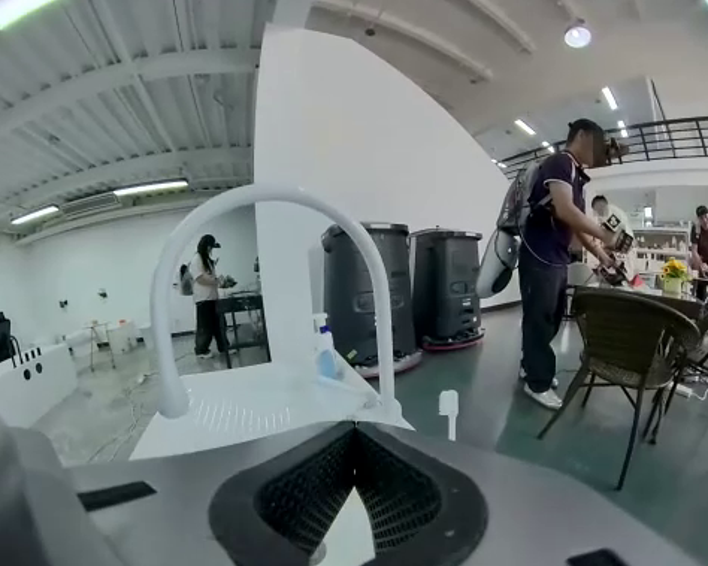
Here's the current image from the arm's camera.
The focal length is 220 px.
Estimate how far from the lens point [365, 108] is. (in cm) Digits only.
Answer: 215.1
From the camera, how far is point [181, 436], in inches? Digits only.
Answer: 11.3
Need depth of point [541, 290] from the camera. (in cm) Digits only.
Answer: 94.3
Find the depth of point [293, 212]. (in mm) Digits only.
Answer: 1104
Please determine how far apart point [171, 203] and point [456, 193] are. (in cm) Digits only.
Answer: 489.0
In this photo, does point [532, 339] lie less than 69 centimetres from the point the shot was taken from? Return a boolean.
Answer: False
